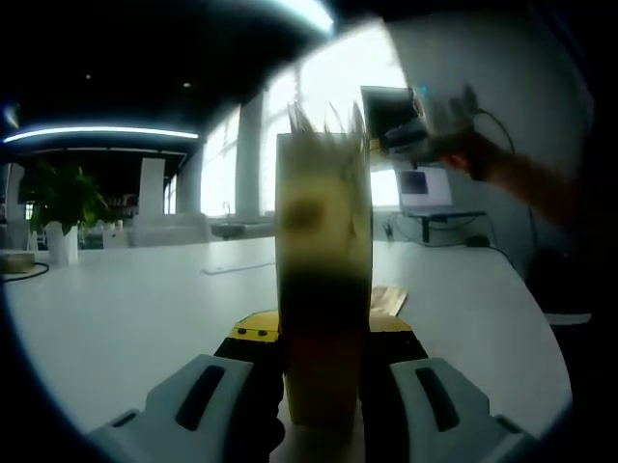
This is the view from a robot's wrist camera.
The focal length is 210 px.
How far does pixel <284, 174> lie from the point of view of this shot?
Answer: 3.1 inches
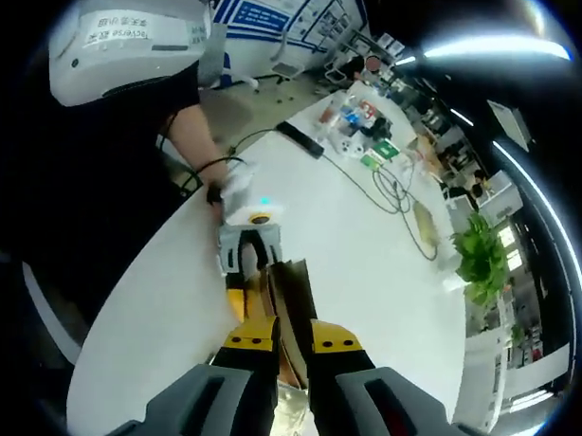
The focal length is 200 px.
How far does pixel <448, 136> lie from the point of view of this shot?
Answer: 159.7 inches
